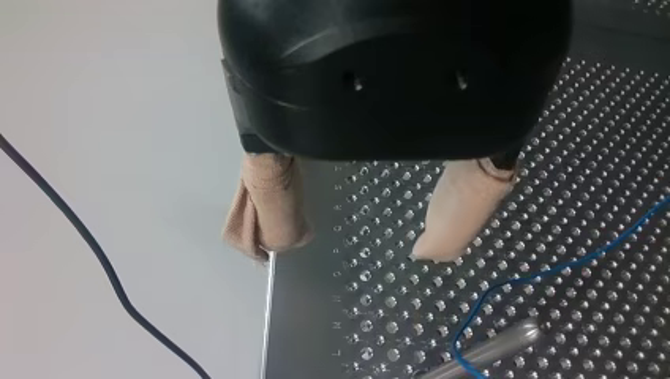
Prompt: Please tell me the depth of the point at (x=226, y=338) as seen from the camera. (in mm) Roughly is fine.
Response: 341

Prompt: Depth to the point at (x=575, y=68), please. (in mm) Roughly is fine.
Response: 559

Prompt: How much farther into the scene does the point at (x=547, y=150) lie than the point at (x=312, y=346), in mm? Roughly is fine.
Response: 142

